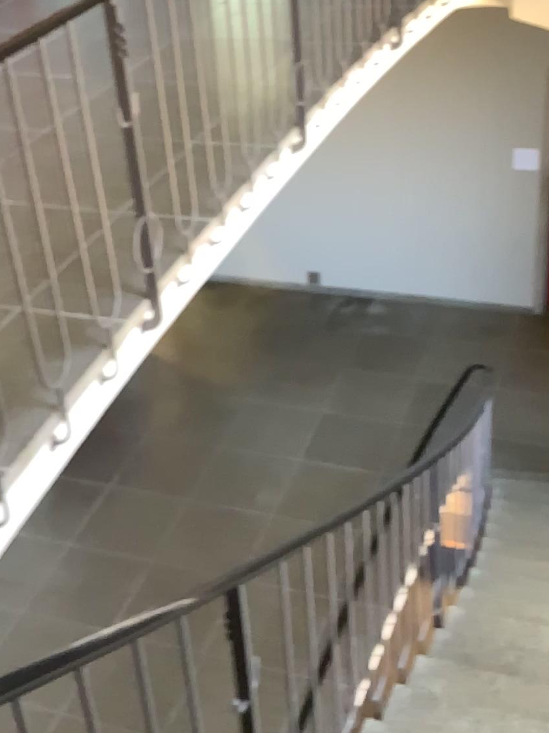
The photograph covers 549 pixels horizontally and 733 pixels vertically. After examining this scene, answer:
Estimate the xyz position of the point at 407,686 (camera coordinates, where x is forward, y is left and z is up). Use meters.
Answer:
(3.80, -0.46, -1.11)

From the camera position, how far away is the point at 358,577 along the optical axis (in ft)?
10.3

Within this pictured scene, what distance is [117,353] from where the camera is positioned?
9.89ft

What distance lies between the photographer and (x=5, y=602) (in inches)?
95.2

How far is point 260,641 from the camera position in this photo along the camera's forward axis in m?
2.60

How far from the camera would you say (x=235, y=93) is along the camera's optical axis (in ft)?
11.7

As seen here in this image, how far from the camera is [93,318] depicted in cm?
311

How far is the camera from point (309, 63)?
4.12 m

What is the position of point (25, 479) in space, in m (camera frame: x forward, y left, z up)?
(2.51, 0.59, -0.27)

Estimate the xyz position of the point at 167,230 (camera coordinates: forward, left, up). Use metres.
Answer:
(3.57, 0.37, 0.47)

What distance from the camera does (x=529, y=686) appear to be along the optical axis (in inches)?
155

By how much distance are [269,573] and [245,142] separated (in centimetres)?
189

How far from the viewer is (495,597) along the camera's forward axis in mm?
4784
